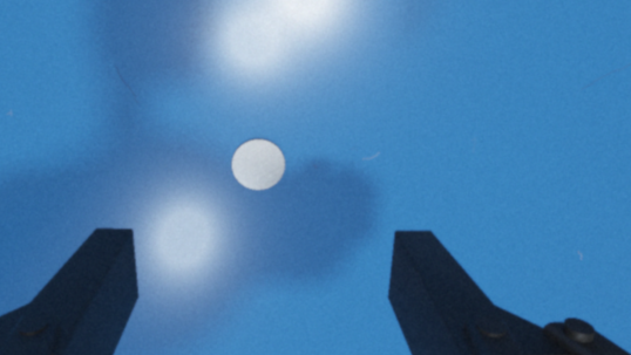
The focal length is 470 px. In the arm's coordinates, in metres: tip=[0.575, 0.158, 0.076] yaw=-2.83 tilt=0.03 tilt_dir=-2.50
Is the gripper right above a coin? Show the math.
Coin: at (258, 164)
Spot straight below the gripper: (259, 153)
Offset right in the image ≈ 0.000 m
Offset up in the image ≈ -0.005 m
Image right, in the arm's axes = (cos(yaw), sin(yaw)) = (cos(-2.83), sin(-2.83)) = (-0.952, -0.307)
Image up, in the arm's axes = (-sin(yaw), cos(yaw)) = (0.307, -0.952)
Move = offset right * image right + offset up * image up = 0.000 * (-0.952, -0.307) + (-0.005) * (0.307, -0.952) = (-0.002, 0.005) m
Target = tip + move = (0.575, 0.158) + (-0.002, 0.005) = (0.573, 0.163) m
Length of the move = sqrt((-0.002)^2 + 0.005^2) = 0.005 m
Lined up (within 0.02 m)? 0.005 < 0.02, so yes
